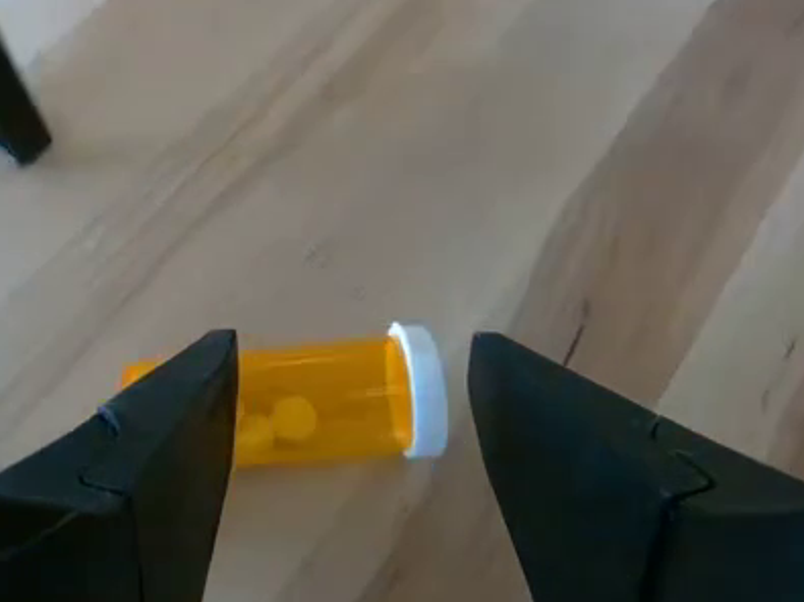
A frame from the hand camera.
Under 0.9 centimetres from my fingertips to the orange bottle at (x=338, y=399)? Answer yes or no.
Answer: no
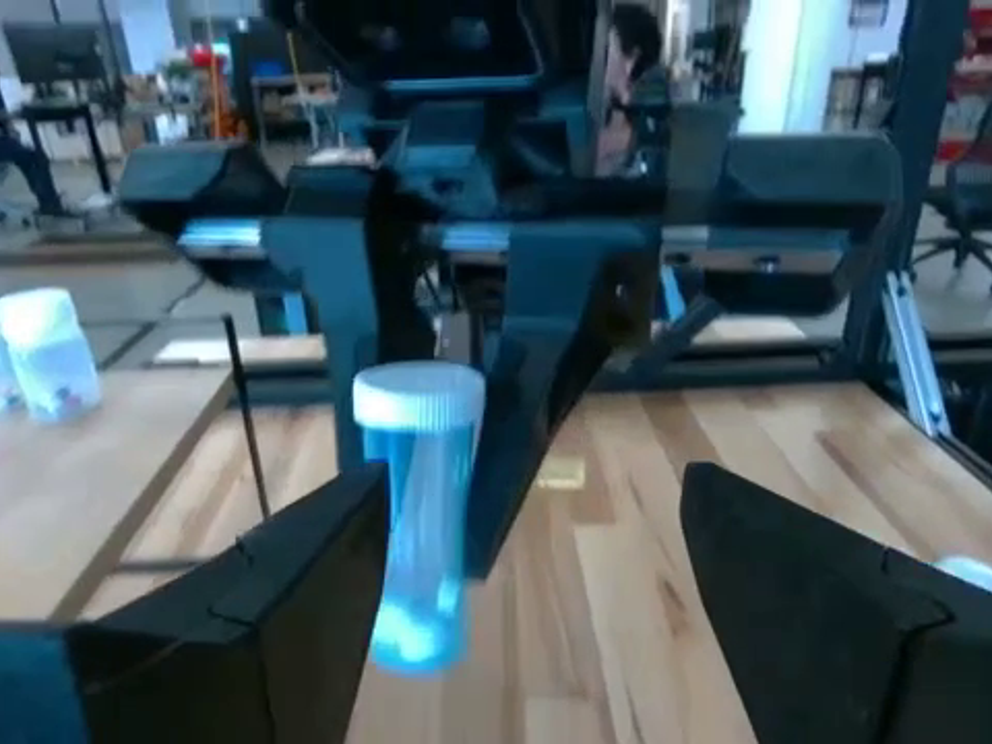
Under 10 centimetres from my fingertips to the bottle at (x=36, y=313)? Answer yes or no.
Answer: no
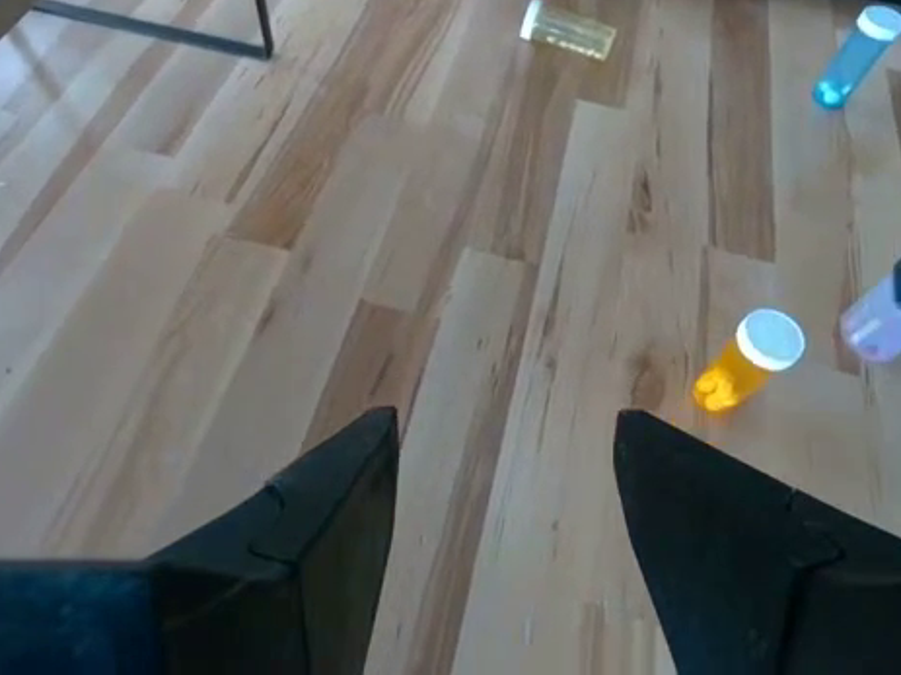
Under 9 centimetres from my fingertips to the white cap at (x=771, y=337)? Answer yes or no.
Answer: no
